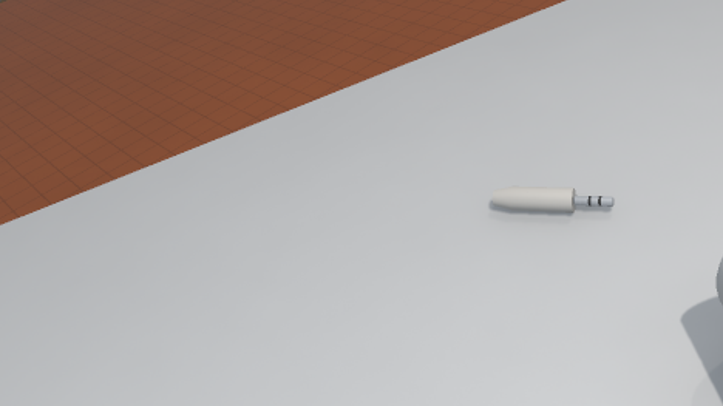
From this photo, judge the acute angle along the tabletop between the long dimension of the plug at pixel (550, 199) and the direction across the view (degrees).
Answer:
21°
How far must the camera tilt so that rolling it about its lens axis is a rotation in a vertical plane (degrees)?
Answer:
36°
